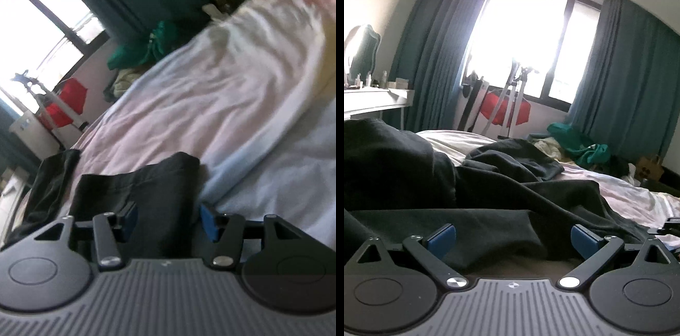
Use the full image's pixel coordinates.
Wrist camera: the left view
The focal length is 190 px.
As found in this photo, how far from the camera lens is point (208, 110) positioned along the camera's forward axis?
0.256 meters

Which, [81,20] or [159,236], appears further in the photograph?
[81,20]

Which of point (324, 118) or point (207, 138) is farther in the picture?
point (207, 138)

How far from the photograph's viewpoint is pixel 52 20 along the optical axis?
3.708ft

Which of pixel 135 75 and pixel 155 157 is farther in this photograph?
pixel 135 75

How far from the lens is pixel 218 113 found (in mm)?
239

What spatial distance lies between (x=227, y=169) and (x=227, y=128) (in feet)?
0.196

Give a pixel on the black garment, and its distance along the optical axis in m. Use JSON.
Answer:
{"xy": [154, 186], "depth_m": 0.196}

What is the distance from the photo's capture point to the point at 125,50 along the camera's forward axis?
1178 mm

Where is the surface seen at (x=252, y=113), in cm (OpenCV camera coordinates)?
(9.8, -6.3, 20.1)

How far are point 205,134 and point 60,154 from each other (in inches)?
18.48

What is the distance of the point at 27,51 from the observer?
4.042ft

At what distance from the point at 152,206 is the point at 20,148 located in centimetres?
208.4

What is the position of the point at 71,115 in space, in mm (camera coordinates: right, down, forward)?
(-587, -313, 1033)

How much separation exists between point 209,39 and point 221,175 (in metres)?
0.364

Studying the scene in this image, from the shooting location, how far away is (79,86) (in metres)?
1.168

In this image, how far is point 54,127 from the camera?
3.385 feet

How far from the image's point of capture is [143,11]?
1122mm
